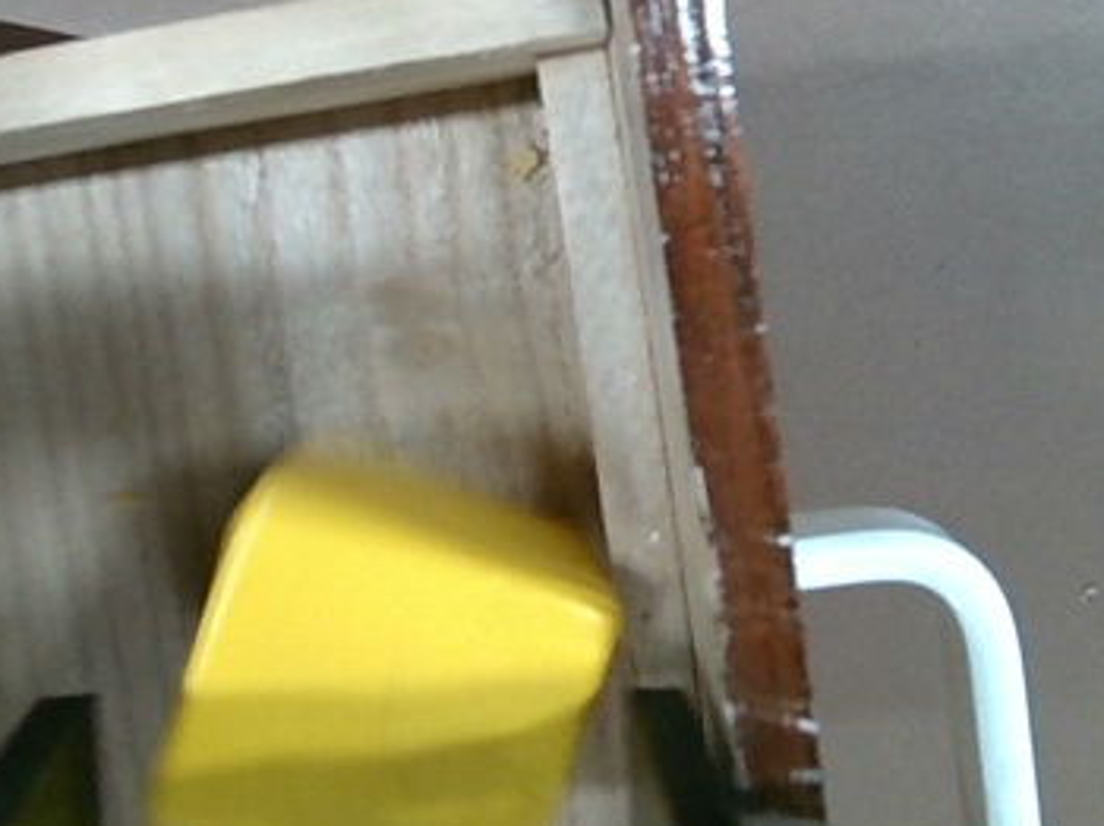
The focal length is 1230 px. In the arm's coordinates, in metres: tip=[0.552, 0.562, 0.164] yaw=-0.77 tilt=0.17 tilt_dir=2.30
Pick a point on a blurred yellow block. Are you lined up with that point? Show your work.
Blurred yellow block: pixel (380, 692)
Where the gripper would land: (362, 739)
Offset right in the picture ≈ 0.008 m
Offset up in the picture ≈ 0.016 m
Picture right, in the arm's axes = (cos(yaw), sin(yaw)) = (cos(-0.77), sin(-0.77)) = (0.718, -0.696)
Picture up, in the arm's axes = (-sin(yaw), cos(yaw)) = (0.696, 0.718)
Move = offset right × picture right + offset up × picture up = 0.008 × (0.718, -0.696) + 0.016 × (0.696, 0.718) = (0.017, 0.006) m
New position = tip + move = (0.552, 0.562) + (0.017, 0.006) = (0.569, 0.568) m
Distance to move = √(0.017² + 0.006²) = 0.018 m
Lined up (within 0.02 m)? 0.018 < 0.02, so yes
